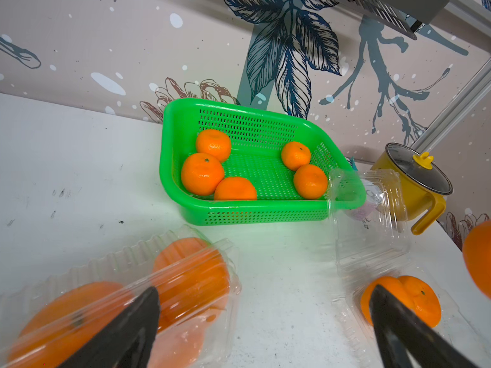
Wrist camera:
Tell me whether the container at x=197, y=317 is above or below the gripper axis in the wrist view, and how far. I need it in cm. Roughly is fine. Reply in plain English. Approximately 8 cm down.
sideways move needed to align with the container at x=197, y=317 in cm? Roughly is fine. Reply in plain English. That's 5 cm left.
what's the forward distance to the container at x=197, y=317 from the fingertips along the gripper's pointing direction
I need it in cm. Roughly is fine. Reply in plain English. Still 4 cm.
